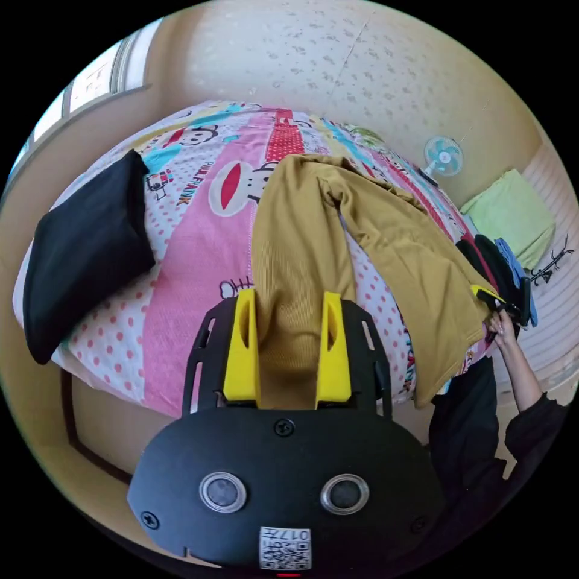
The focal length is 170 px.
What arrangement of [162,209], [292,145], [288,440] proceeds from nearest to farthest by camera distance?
[288,440], [162,209], [292,145]

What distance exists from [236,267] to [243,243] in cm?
4.3

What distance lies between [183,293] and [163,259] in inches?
2.51

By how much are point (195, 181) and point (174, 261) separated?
0.206 metres

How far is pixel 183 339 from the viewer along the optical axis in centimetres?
15.2

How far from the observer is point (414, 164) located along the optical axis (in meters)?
0.991

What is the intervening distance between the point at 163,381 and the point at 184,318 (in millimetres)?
70

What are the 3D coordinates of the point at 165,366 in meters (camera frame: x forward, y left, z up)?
(0.136, 0.126, -0.072)

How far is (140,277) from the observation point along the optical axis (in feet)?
0.541

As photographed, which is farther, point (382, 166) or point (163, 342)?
point (382, 166)

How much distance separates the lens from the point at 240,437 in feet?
0.137

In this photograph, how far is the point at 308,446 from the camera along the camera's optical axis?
40 millimetres

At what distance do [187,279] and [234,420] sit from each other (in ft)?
0.593

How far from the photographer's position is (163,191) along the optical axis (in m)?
0.234

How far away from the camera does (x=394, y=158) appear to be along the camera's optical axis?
0.833 m

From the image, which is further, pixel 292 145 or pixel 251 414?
pixel 292 145

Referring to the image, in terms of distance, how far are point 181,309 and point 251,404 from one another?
15.1cm

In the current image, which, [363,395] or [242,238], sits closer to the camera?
[363,395]

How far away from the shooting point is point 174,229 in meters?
0.209

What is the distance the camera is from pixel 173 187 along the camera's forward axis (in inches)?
9.70

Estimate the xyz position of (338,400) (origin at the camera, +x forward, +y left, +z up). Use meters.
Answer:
(0.060, -0.019, -0.043)

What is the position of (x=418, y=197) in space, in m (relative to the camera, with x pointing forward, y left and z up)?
(0.579, -0.588, 0.450)

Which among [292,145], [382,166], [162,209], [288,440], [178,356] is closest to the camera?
[288,440]
